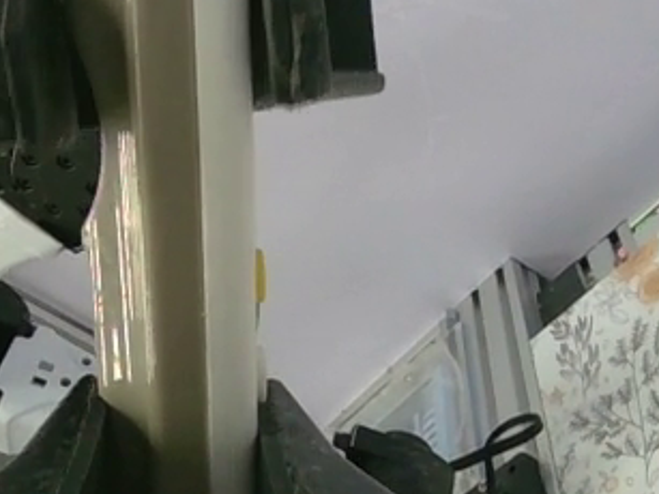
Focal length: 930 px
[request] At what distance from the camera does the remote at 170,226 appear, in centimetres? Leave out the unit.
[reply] 10.7
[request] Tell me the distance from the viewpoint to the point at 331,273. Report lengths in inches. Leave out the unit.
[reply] 32.4
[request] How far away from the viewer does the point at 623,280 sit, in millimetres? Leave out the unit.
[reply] 662
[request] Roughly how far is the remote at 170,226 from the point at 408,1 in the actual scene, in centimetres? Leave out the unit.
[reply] 60.4
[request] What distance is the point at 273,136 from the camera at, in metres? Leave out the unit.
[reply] 0.746
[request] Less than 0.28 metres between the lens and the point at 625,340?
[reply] No.
